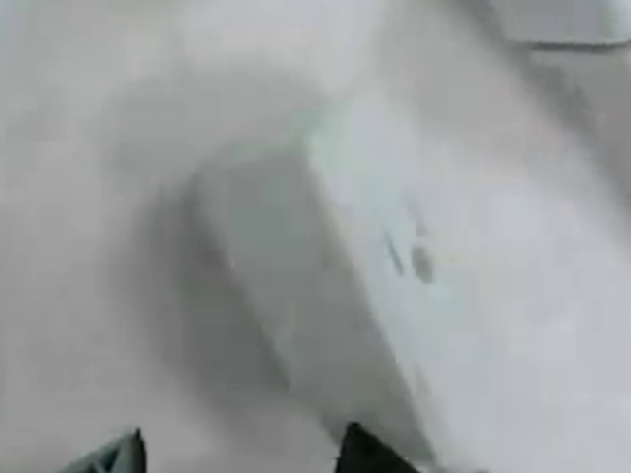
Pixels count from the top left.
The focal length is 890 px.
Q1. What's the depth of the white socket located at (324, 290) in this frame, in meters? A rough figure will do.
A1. It's about 0.12 m away.

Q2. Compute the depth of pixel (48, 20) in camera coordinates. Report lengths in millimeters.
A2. About 119 mm from the camera.

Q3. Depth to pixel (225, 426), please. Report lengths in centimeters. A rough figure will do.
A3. That's 13 cm.

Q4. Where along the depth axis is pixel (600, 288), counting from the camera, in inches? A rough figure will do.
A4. Pixel (600, 288) sits about 6 in away.

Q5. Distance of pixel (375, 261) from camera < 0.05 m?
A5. No.

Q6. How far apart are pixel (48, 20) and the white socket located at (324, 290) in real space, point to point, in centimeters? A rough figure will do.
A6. Around 5 cm, point to point.

